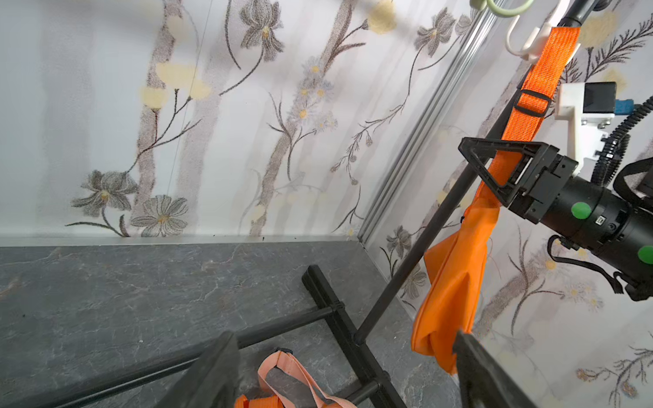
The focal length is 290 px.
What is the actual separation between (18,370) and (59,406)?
0.08 m

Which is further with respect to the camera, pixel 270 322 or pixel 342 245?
pixel 342 245

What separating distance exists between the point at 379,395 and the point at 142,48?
2.188 feet

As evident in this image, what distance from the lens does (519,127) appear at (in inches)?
12.68

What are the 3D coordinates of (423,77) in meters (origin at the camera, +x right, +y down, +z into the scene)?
(0.259, -0.312, 0.728)

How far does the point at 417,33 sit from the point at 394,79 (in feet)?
0.36

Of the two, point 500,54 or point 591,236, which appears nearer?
point 591,236

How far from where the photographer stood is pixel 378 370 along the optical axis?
55.5 cm

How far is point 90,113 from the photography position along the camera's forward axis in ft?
1.56

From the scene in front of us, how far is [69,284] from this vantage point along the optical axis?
484 mm

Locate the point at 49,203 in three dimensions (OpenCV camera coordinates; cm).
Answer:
(-45.9, -0.4, 52.1)

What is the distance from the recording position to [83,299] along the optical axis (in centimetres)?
47.7

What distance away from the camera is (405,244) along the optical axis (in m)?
0.85

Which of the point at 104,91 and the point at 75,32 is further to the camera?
the point at 104,91

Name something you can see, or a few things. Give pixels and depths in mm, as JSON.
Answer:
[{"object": "hanging bag", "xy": [450, 283], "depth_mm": 329}]

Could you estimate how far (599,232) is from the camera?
0.793ft

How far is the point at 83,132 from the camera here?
1.595 ft

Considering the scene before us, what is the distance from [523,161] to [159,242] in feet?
2.13
